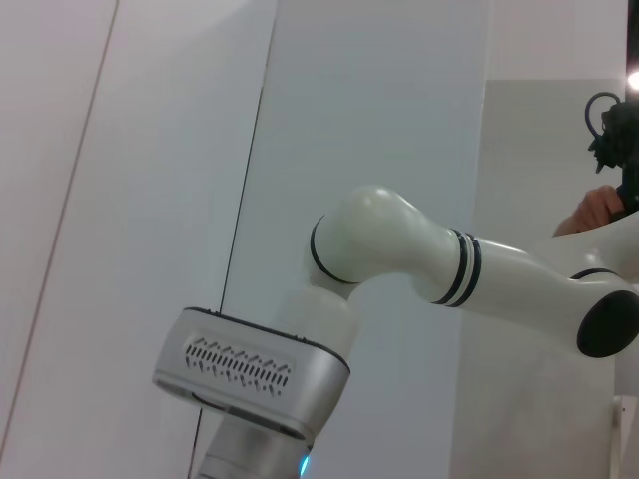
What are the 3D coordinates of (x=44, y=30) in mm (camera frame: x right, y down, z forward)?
(-260, -206, 595)

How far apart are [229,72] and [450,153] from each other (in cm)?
38.0

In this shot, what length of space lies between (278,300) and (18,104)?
50.8cm

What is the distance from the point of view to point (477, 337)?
1.62 metres

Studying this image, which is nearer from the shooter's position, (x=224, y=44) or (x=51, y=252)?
(x=51, y=252)

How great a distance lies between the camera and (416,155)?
1007 mm

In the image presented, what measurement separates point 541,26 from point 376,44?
1.19 meters

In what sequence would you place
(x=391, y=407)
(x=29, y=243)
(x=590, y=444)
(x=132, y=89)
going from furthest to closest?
(x=590, y=444), (x=391, y=407), (x=132, y=89), (x=29, y=243)

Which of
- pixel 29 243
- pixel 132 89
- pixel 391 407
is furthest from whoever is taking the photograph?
pixel 391 407

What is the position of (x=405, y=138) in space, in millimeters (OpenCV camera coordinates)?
(156, -175, 1018)

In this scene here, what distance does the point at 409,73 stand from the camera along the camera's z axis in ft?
3.44

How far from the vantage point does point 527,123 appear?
1.92m

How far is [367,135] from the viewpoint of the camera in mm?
1027

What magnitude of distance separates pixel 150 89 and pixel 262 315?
1.284ft

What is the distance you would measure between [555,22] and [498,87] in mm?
292

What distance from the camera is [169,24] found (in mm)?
795

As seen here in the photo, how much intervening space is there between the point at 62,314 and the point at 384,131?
1.976 ft

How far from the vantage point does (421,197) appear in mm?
987

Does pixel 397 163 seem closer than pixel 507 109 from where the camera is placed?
Yes

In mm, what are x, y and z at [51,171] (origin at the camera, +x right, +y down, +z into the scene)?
(-262, -72, 615)

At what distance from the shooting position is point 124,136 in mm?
722

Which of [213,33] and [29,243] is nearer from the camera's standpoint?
[29,243]

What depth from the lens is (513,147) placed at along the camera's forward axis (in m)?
1.90
